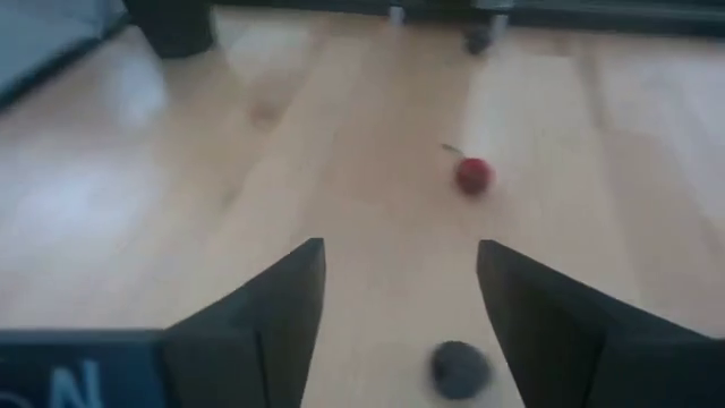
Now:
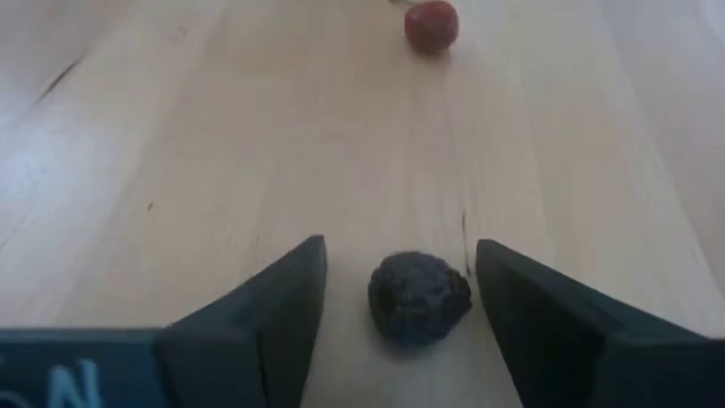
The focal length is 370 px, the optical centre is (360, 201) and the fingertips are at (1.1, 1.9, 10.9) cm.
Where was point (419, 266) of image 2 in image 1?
[463, 354]
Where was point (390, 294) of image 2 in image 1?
[442, 365]
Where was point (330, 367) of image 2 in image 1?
out of view
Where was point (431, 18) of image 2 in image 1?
[472, 172]
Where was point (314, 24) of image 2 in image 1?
[392, 168]
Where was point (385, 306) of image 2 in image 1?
[439, 373]
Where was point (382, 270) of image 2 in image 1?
[440, 353]
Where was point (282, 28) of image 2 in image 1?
[370, 170]
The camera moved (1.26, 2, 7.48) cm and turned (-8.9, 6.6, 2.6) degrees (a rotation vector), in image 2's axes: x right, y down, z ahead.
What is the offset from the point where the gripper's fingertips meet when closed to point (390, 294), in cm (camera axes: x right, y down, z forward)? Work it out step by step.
In image 1: (442, 365)
Lens distortion: small, but the point shifts too little to triangulate reliably
Depth ~ 9.1 cm
Right of the camera = (x - centre x) * depth / focal length = (390 - 360) * 9.1 / 370 = 0.7 cm
Down from the camera = (y - centre y) * depth / focal length = (294 - 201) * 9.1 / 370 = 2.3 cm
Offset = (right, down, depth) - fingertips = (0.7, 2.3, 9.1) - (1.1, 1.9, 10.9) = (-0.4, 0.4, -1.8) cm
Would closing now pinch that exact spot? yes
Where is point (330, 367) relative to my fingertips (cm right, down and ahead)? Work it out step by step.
In image 1: out of view, so can't triangulate
Depth ~ 9.1 cm
Right of the camera = (x - centre x) * depth / focal length = (330 - 360) * 9.1 / 370 = -0.7 cm
Down from the camera = (y - centre y) * depth / focal length = (367 - 201) * 9.1 / 370 = 4.1 cm
Offset = (right, down, depth) - fingertips = (-0.7, 4.1, 9.1) - (1.1, 1.9, 10.9) = (-1.8, 2.2, -1.8) cm
Would closing now pinch that exact spot? maybe
